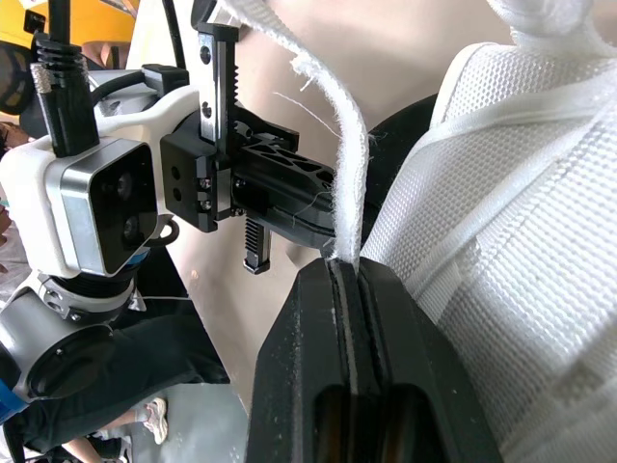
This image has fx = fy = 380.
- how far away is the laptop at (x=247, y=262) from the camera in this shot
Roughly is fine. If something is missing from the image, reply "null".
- null
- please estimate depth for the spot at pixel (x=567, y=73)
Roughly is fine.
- 8 cm from the camera.
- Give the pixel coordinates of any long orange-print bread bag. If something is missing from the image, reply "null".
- null
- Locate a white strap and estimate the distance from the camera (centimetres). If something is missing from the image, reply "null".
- (x=345, y=145), 10 cm
